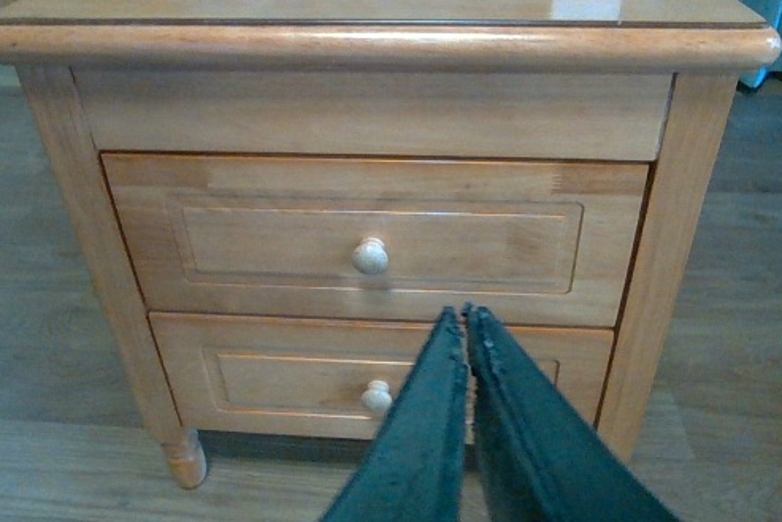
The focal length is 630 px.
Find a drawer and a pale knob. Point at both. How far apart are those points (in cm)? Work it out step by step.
Drawer: at (230, 235), depth ≈ 45.7 cm
Pale knob: at (368, 256), depth ≈ 43.8 cm
Offset across the image ≈ 10.2 cm
Depth offset = 45.7 - 43.8 = 1.9 cm
Total distance = √(offset across the image² + depth offset²) = √(10.2² + 1.9²) = 10.4 cm
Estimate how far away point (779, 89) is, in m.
1.50
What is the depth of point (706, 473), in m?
0.65
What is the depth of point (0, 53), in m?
0.38
